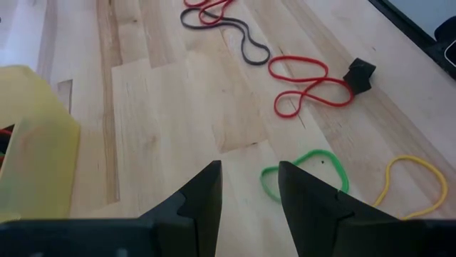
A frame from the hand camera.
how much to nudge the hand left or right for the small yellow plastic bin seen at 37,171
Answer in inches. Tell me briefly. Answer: 5.5 inches left.
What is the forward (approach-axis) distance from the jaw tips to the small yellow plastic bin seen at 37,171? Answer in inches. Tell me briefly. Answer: Something like 1.5 inches.
